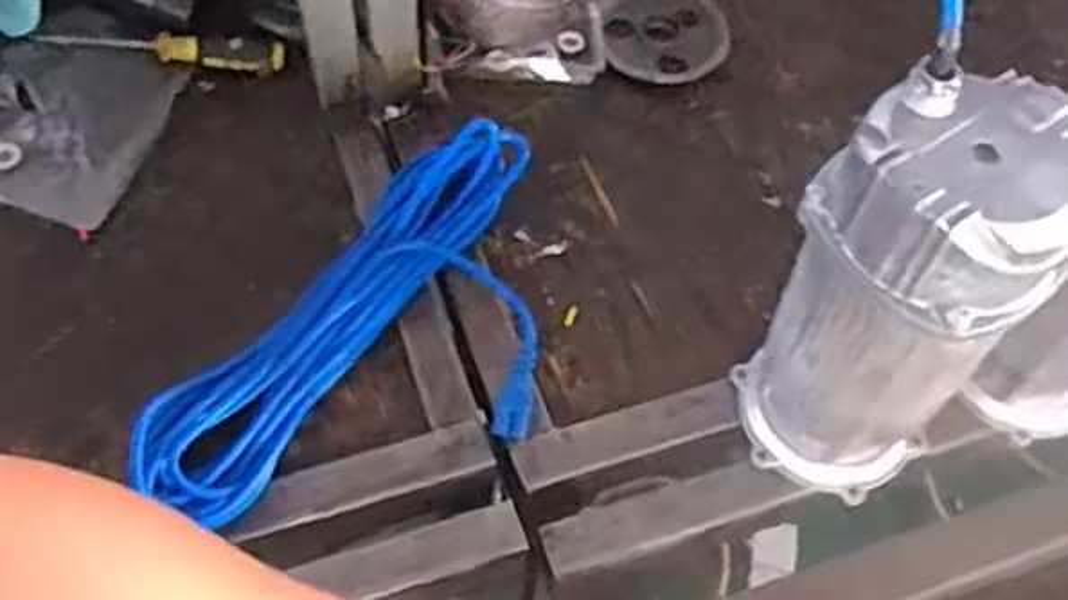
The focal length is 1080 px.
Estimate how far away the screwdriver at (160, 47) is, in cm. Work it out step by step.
Opposite edges: (30, 39), (285, 60)
True span parallel to the image plane: about 21.7 cm
Span in the image = sqrt((285 - 30)^2 + (60 - 39)^2) = 256 px
Distance = focal length * true span / span in the image = 1080 * 21.7 / 256 = 91.5 cm
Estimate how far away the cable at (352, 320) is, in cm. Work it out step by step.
Opposite edges: (143, 495), (529, 143)
True span parallel to the image plane: about 37.1 cm
Span in the image = sqrt((529 - 143)^2 + (495 - 143)^2) = 522 px
Distance = focal length * true span / span in the image = 1080 * 37.1 / 522 = 76.8 cm
